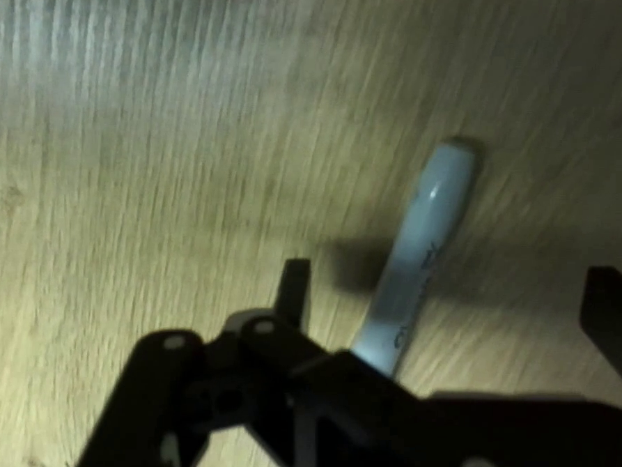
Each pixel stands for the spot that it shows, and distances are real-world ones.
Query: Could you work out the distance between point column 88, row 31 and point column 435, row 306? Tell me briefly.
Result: Close to 13.8cm.
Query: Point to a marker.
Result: column 416, row 260
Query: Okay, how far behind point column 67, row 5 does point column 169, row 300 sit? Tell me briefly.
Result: It's 4.0cm deeper.
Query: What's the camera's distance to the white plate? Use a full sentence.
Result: This image doesn't seem to have a white plate in it.
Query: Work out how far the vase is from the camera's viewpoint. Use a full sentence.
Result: I can't answer that: there isn't a vase in the photo.
